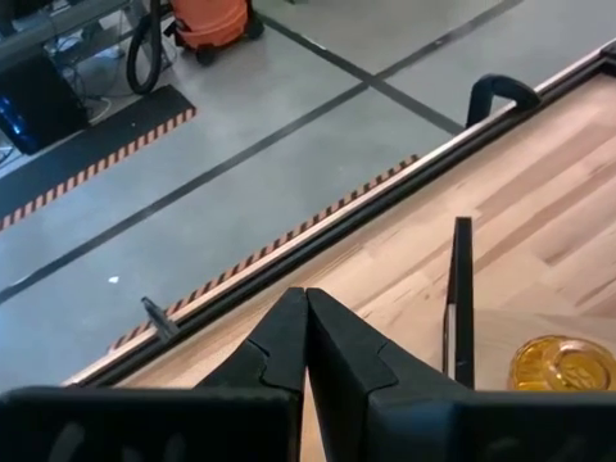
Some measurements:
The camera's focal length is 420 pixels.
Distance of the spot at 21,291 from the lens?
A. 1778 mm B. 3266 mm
A
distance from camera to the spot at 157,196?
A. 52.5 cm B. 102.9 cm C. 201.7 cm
C
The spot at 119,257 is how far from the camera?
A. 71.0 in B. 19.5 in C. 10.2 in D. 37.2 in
A
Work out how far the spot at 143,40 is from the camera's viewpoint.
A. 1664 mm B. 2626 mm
B
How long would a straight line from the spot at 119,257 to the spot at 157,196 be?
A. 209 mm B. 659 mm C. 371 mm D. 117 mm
C
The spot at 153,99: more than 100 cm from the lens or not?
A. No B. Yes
B
